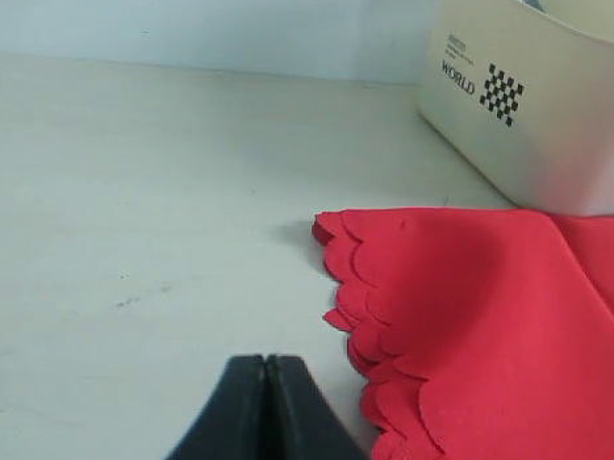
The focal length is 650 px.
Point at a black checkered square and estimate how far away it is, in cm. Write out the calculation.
Location: (500, 95)
Edge pixels: (489, 111), (513, 78)
Size in pixels = √((513 − 489)² + (111 − 78)²) = 41 px
Physical size ≈ 3.3 cm
Distance from the camera = focal length × physical size ÷ size in pixels = 650 × 3.3 ÷ 41 = 52.3 cm
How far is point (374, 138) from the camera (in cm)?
58.3
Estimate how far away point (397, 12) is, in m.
0.651
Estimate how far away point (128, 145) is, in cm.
52.5
